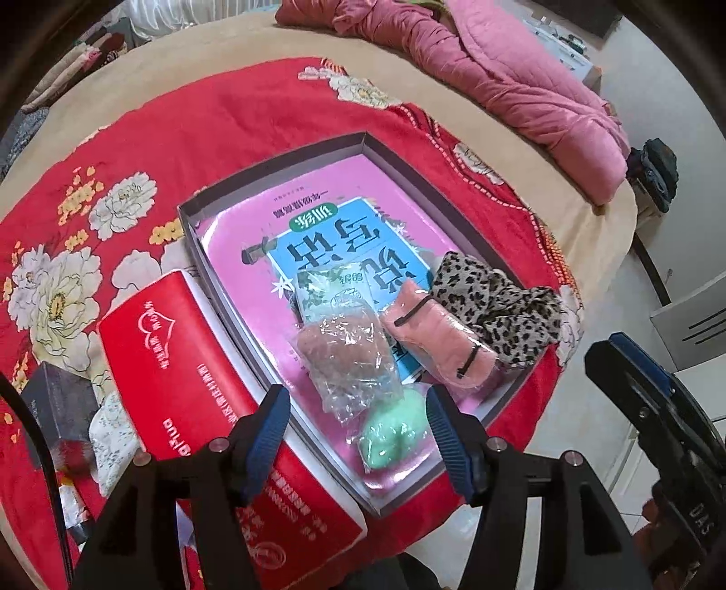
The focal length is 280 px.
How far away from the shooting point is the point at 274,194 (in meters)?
0.252

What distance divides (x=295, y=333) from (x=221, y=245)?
10.8cm

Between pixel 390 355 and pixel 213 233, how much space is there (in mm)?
194

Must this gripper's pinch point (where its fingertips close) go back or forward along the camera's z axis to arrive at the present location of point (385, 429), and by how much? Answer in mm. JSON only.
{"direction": "forward", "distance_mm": 28}

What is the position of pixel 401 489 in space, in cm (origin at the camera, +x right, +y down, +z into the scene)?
(2.9, 12.3, 17.0)

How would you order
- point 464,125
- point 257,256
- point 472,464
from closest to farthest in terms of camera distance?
point 472,464 → point 257,256 → point 464,125

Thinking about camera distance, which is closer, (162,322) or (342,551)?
(342,551)

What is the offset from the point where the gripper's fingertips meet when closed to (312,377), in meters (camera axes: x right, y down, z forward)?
(-0.027, 0.000, 0.025)

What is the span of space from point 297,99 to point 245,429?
0.421 metres

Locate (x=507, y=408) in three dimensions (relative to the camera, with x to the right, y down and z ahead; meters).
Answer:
(0.136, 0.085, 0.222)

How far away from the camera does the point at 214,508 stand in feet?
0.163

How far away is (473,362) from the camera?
0.178 metres

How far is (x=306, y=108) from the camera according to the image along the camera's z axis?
0.992 ft

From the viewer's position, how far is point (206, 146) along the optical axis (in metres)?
0.272

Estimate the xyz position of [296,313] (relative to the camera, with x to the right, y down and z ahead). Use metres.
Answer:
(-0.051, -0.003, 0.218)

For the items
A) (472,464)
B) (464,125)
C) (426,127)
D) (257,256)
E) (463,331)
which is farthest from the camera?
(464,125)

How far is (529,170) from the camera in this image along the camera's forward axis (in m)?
0.370

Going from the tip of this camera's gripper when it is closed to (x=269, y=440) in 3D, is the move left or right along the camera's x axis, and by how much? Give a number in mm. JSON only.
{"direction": "left", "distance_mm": 33}

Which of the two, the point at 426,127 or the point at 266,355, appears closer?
the point at 266,355

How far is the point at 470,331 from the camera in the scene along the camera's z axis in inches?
7.24

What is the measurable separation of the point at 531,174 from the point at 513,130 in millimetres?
155

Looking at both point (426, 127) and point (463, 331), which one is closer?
point (463, 331)

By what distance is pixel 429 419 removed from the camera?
11.5 cm

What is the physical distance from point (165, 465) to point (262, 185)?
0.260 m

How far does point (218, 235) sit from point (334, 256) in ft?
0.367

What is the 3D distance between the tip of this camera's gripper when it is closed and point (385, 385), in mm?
28

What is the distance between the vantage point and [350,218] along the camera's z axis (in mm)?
258
